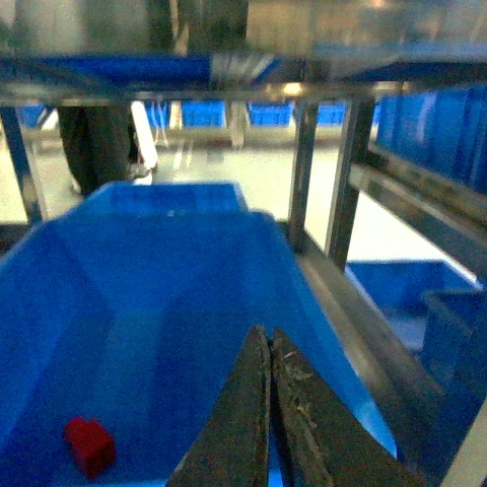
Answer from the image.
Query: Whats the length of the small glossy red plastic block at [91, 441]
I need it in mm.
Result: It comes to about 58 mm.
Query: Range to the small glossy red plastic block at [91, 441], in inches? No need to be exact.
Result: The camera is 15 in from the small glossy red plastic block at [91, 441].
